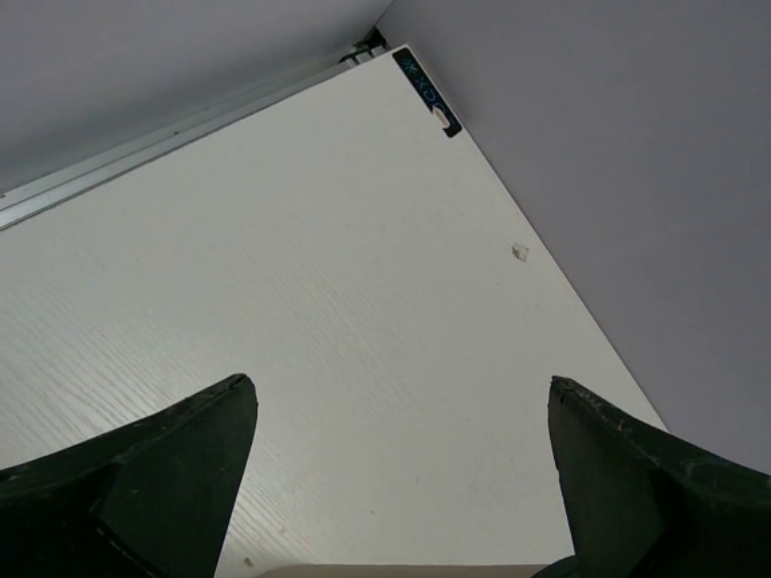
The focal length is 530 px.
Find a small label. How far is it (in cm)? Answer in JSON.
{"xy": [429, 94], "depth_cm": 59.9}
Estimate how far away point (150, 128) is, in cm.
41.5
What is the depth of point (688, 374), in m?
0.67
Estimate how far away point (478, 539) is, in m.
0.47
